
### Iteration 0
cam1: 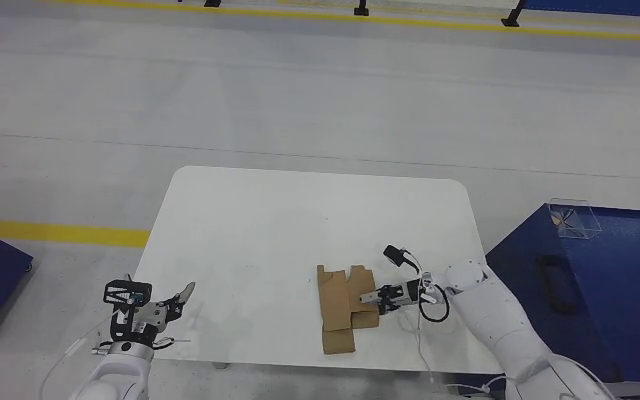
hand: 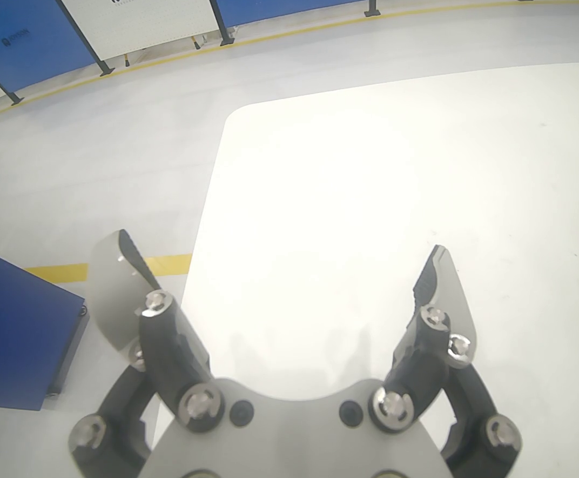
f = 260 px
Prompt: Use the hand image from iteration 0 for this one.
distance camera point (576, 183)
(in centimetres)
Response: 28.9 centimetres


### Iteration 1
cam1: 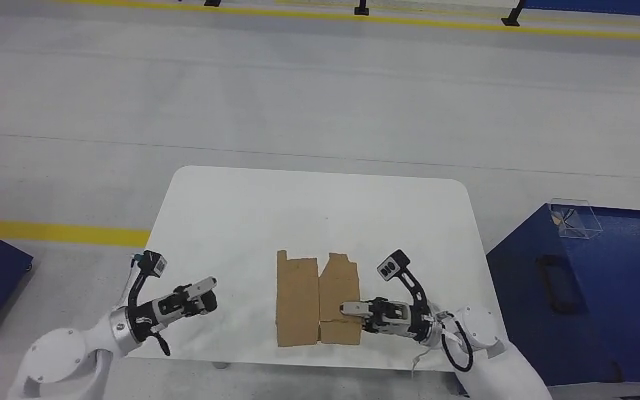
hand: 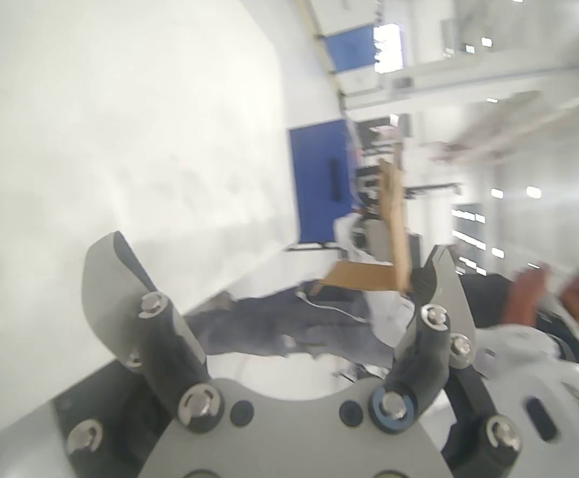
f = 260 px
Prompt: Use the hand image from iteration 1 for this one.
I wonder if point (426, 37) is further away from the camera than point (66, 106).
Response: yes


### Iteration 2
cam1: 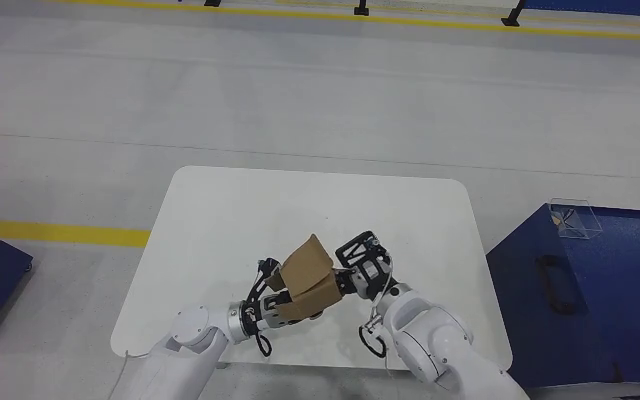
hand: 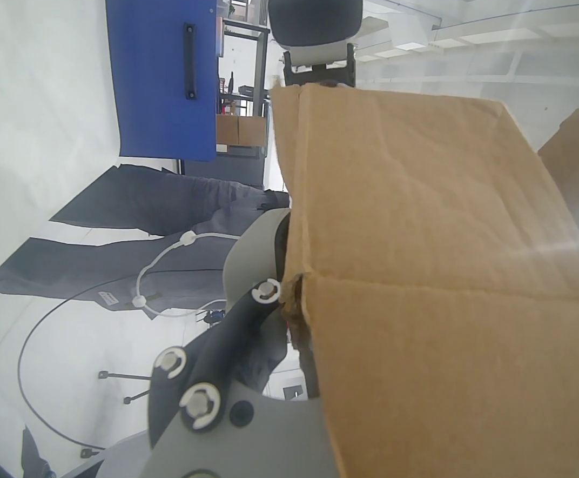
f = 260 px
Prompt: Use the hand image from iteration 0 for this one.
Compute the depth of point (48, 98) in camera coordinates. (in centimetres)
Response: 295.7 centimetres

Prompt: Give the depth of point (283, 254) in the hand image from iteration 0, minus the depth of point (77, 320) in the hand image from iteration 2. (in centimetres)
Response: -126.5 centimetres

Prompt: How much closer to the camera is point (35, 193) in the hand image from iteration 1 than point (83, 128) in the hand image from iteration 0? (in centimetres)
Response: 204.9 centimetres

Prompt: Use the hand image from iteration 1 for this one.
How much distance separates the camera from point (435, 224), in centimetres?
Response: 652.2 centimetres

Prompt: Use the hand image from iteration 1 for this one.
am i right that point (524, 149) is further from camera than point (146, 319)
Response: yes

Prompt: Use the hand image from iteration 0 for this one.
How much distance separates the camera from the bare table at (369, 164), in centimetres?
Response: 37.1 centimetres

